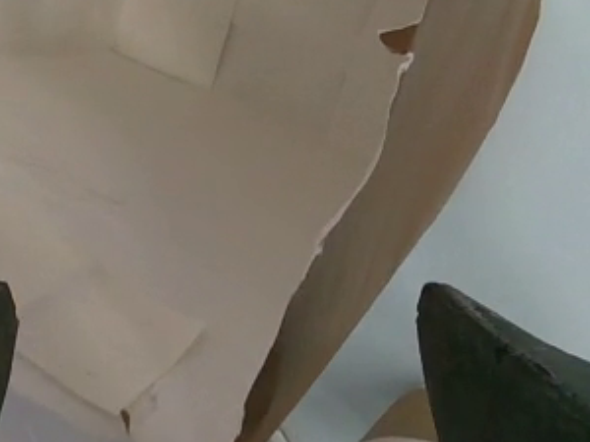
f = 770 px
For this image, determine the depth of point (571,287).
[1] 9 cm [2] 18 cm [3] 38 cm
3
Tell me if point (181,417) is farther away than point (374,342).
[1] Yes [2] No
2
Which is closer: point (482,287), point (122,311)?
[1] point (122,311) [2] point (482,287)
1
How much distance separates the camera from point (335,34)?
[1] 65 cm [2] 39 cm [3] 108 cm [4] 178 cm
2
Work out how far point (482,287) is from point (551,191).
[1] 6 cm [2] 10 cm
1
How far does point (551,191) lie from the point of view of this shot?
[1] 58 cm [2] 90 cm [3] 38 cm
3
